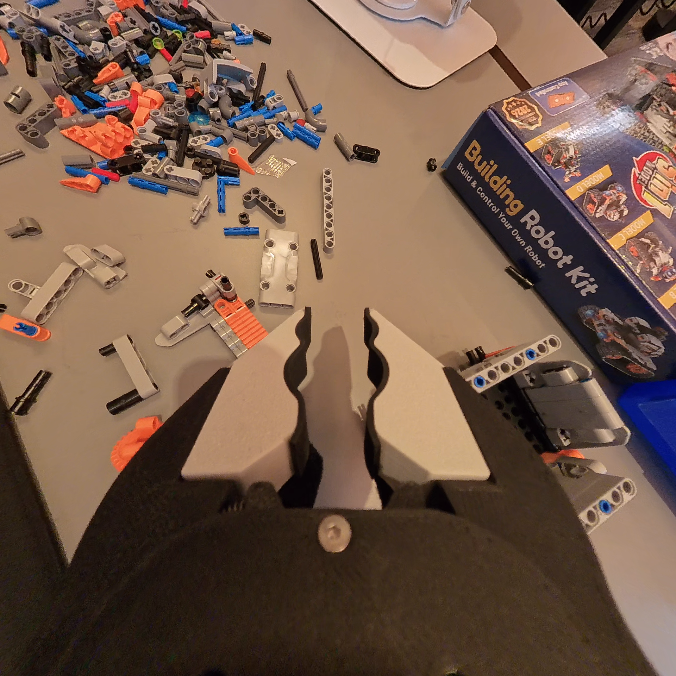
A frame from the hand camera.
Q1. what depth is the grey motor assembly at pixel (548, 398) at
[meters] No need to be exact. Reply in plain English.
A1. The range from the camera to the grey motor assembly at pixel (548, 398) is 0.15 m.

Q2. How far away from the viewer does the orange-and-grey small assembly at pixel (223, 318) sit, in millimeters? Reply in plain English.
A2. The camera is separated from the orange-and-grey small assembly at pixel (223, 318) by 179 mm.

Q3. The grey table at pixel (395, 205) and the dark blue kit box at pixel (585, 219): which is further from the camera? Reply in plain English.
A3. Comparing the dark blue kit box at pixel (585, 219) and the grey table at pixel (395, 205), the more distant object is the grey table.

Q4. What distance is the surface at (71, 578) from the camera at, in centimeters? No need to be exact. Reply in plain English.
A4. The distance between the lens and the surface at (71, 578) is 5 cm.

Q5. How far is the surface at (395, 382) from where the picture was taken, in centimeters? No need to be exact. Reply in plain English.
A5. The surface at (395, 382) has a depth from the camera of 9 cm.

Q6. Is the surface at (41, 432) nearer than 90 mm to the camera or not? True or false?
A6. false

